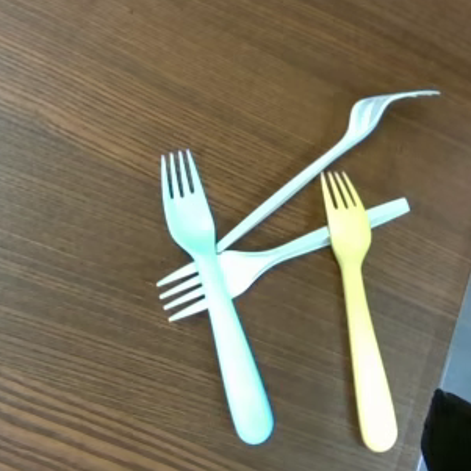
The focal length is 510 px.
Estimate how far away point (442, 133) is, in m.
0.321
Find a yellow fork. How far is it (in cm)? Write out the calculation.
Pixel: (345, 207)
Endpoints: (340, 172), (384, 451)
Span in the image = √((384 − 340)² + (451 − 172)²) = 282 px
Actual span ≈ 15.9 cm
Depth = focal length × actual span ÷ span in the image = 510 × 15.9 ÷ 282 = 28.8 cm
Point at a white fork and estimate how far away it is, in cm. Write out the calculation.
Pixel: (185, 202)
Endpoints: (170, 156), (257, 443)
Span in the image = √((257 − 170)² + (443 − 156)²) = 300 px
Actual span ≈ 15.8 cm
Depth = focal length × actual span ÷ span in the image = 510 × 15.8 ÷ 300 = 26.9 cm
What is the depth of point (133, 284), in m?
0.266
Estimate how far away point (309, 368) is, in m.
0.281
